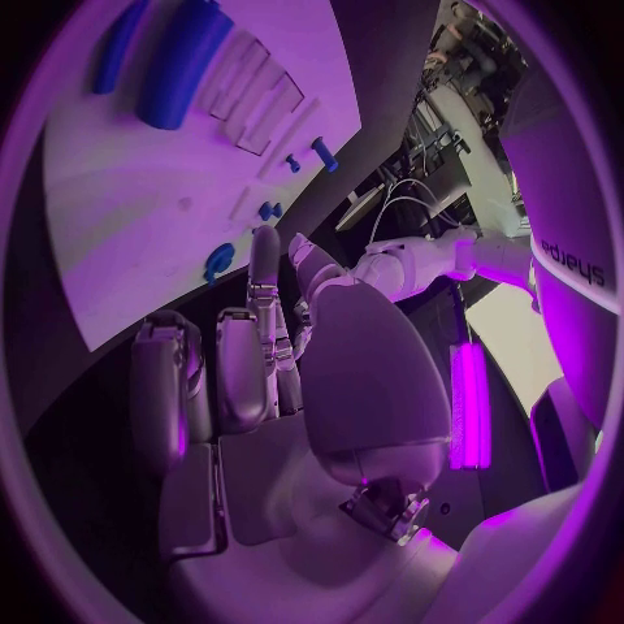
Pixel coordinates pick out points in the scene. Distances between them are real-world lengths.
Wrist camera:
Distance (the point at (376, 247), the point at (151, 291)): 0.406 m.
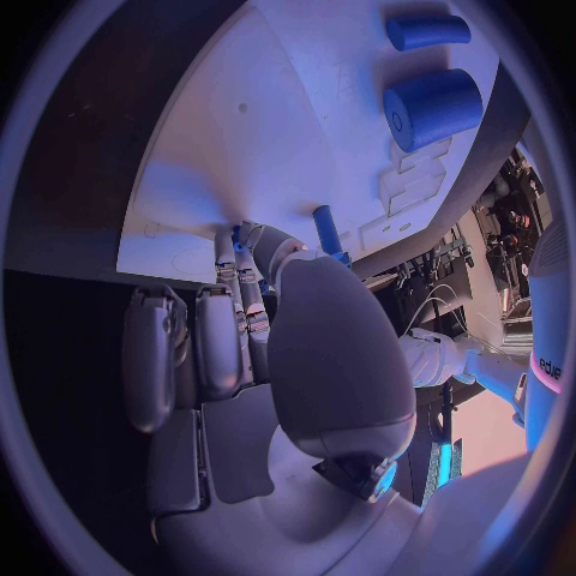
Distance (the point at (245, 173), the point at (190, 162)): 0.035 m.
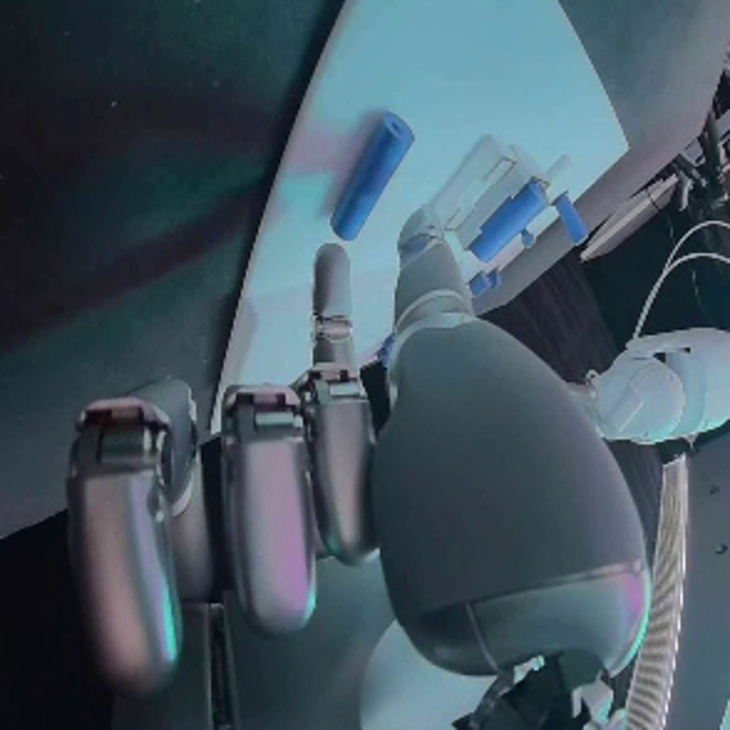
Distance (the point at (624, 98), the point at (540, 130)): 0.106 m.
